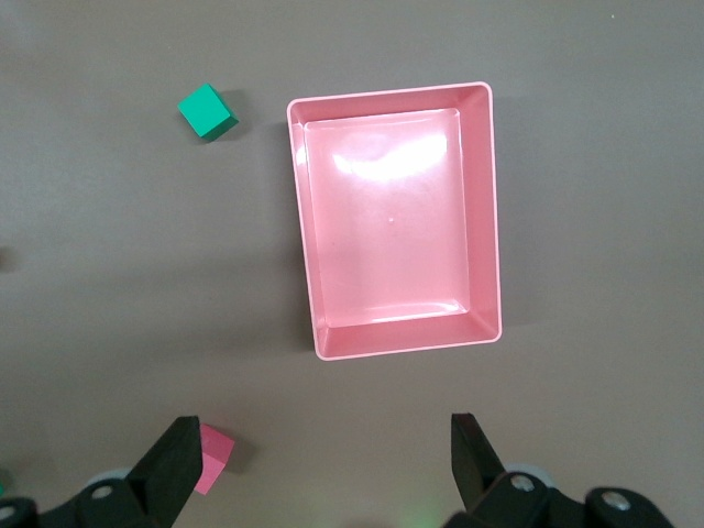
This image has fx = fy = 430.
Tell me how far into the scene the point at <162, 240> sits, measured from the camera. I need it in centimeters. Roughly 61.0cm from the viewpoint.
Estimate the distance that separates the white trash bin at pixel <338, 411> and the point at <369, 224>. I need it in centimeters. There isn't a white trash bin in this view.
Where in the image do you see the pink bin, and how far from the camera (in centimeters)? <481, 210>, 56.0cm
